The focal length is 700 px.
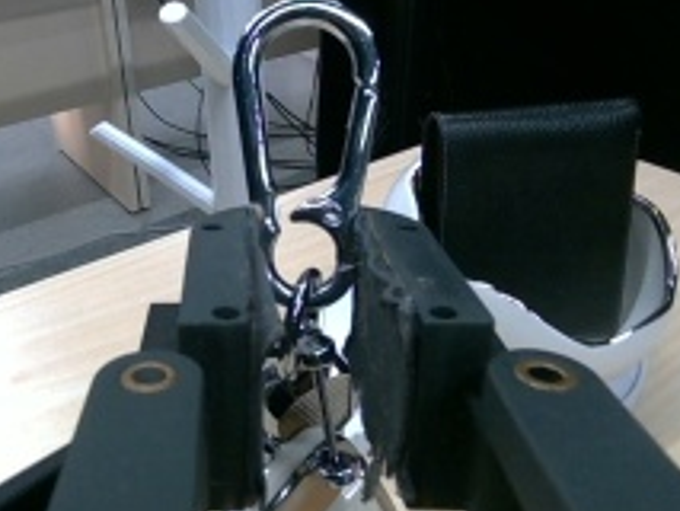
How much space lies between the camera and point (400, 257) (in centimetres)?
9.3

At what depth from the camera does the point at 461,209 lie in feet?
1.007

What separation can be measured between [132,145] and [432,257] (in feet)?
0.540

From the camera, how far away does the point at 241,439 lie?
8.1cm

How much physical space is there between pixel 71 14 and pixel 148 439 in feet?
4.662

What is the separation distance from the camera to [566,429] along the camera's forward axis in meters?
0.066

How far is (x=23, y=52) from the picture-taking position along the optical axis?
49.46 inches

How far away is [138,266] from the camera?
43.0cm

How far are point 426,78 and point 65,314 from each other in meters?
1.226

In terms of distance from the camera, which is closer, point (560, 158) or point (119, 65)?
point (560, 158)

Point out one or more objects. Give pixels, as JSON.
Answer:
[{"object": "silver carabiner keychain", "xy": [308, 135]}]

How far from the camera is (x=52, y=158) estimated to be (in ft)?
6.378

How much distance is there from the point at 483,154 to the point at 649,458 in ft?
0.816

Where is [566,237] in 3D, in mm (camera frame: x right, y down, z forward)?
(99, -8, 324)

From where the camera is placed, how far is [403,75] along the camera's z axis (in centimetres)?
146.5

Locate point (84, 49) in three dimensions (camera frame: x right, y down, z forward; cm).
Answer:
(-52.1, -42.1, 134.2)

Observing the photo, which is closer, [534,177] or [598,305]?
[534,177]

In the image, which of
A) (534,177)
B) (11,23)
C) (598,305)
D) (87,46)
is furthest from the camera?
(87,46)
